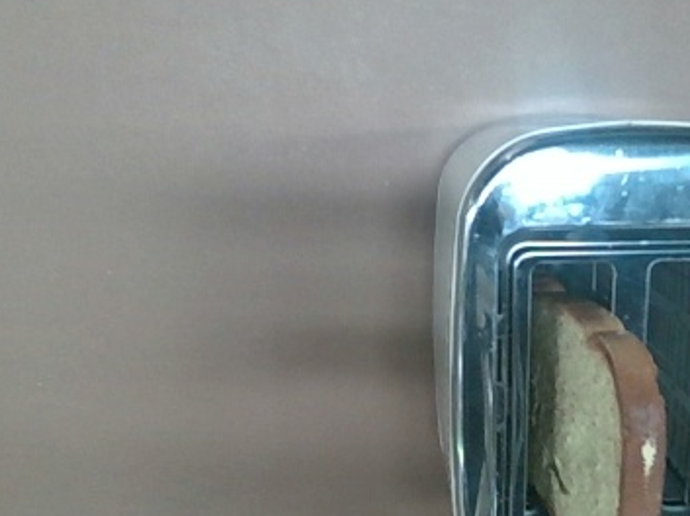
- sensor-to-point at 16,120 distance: 20.3 in.
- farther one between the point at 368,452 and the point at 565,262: The point at 368,452.
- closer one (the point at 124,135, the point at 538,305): The point at 538,305.
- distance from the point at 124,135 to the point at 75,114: 1.4 in.
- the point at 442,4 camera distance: 19.1 in.
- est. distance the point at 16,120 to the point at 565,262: 14.9 in.
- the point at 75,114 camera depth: 20.2 in.
